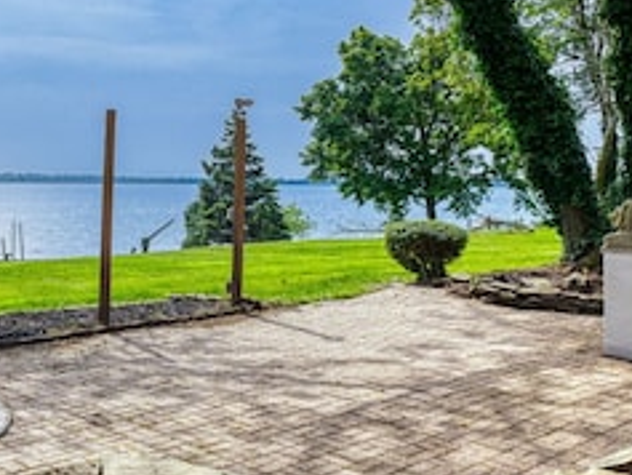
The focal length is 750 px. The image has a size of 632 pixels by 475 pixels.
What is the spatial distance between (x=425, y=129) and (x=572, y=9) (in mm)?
9224

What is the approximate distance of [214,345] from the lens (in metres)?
6.83

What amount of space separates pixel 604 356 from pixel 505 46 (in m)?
5.51

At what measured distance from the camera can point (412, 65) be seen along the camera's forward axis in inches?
1011

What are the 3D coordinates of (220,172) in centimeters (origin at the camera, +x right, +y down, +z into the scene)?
(-508, -337, 3772)

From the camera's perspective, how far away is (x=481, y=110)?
66.8ft

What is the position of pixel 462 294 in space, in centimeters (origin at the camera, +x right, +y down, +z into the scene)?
(176, 70, 1030)

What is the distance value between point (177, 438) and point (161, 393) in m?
0.97

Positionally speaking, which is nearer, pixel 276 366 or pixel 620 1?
pixel 276 366

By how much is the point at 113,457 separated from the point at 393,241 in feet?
26.9

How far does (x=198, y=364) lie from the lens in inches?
239

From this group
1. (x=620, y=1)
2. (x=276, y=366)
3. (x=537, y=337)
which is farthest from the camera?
(x=620, y=1)

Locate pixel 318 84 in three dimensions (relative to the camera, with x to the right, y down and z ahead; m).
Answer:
(-0.09, -5.48, 26.71)

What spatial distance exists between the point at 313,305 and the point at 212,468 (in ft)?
18.3

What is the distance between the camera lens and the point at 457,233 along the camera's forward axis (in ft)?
37.5

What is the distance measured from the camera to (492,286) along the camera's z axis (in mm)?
10276

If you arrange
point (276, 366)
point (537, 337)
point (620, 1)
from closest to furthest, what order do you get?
1. point (276, 366)
2. point (537, 337)
3. point (620, 1)

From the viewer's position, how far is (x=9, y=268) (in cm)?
1275

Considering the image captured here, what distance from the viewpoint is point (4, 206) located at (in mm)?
66400

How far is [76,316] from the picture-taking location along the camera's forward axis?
7655 mm

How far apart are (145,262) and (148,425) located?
10.3 metres

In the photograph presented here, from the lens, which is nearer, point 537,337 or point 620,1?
point 537,337
